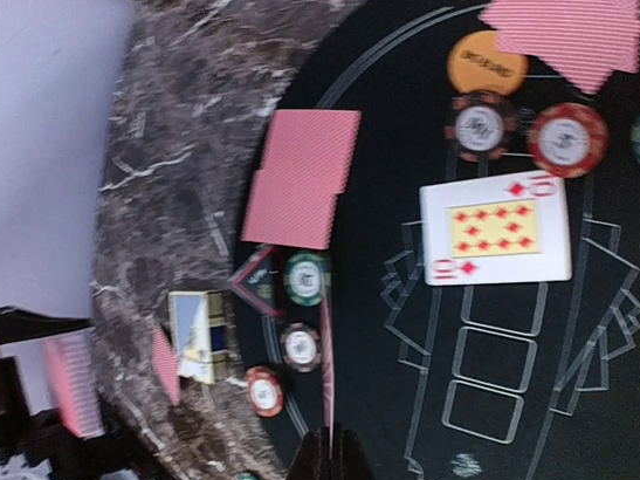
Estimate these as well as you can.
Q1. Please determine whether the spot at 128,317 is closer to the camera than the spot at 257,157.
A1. nope

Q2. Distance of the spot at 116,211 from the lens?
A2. 54.9 cm

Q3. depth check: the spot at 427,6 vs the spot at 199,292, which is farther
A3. the spot at 199,292

